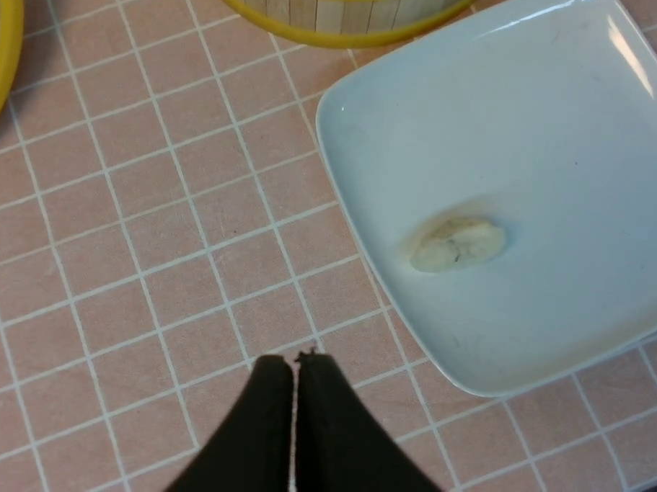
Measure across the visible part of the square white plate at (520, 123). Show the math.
Physical span: about 23.6 cm
Edges: (454, 24), (618, 348)
Apparent span = sqrt((618 - 454)^2 + (348 - 24)^2) = 363 px
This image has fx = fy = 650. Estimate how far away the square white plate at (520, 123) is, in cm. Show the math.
Depth = focal length * physical span / apparent span = 650 * 23.6 / 363 = 42.3 cm
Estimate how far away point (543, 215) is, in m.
0.428
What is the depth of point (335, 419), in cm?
9.0
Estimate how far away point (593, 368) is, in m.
0.411
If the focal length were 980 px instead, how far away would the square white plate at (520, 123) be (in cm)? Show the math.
Depth = focal length * physical span / apparent span = 980 * 23.6 / 363 = 63.7 cm
